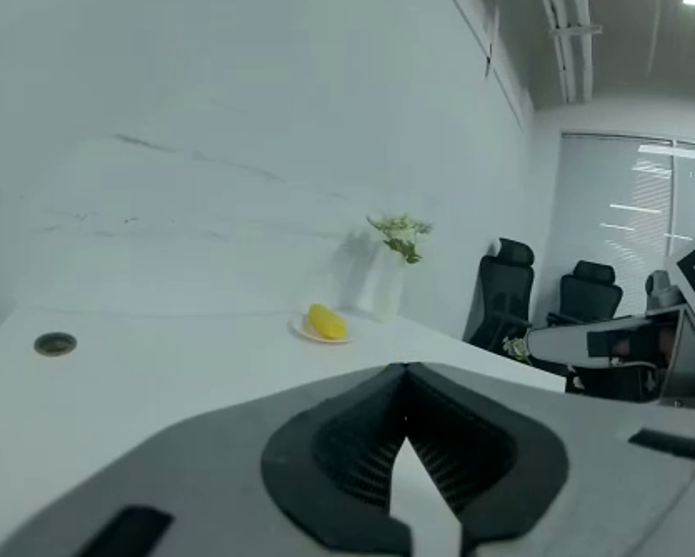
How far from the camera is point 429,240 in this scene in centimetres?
101.9

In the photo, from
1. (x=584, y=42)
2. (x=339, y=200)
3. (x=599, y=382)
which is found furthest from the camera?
(x=584, y=42)

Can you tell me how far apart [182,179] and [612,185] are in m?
2.903

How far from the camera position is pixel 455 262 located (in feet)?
4.060

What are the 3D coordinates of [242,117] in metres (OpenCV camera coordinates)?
(-0.233, -0.325, 0.460)

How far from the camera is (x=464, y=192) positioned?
112.4 cm

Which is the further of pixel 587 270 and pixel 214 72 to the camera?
pixel 587 270

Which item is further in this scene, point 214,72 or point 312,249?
point 312,249

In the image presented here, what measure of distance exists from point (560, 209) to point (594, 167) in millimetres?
540

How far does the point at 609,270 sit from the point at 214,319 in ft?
8.439

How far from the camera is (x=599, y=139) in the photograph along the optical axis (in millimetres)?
1410

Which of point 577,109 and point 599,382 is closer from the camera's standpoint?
point 599,382

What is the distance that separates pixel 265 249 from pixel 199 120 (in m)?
0.305

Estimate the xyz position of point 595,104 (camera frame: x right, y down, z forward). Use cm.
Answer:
(236.0, -166.5, 134.0)

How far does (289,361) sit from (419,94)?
0.938 metres

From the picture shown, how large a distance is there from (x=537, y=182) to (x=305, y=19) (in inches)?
96.24

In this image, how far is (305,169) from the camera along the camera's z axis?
58.7 centimetres

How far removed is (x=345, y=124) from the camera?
0.612m

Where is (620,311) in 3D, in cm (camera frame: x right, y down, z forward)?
(231.1, 38.3, 141.8)

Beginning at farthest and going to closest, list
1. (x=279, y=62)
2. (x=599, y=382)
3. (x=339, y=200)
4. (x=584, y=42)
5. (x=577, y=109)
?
(x=577, y=109), (x=584, y=42), (x=339, y=200), (x=279, y=62), (x=599, y=382)

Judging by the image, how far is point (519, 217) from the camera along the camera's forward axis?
74.70 inches

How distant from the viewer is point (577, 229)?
168.1cm

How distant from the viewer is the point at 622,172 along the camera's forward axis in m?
1.303
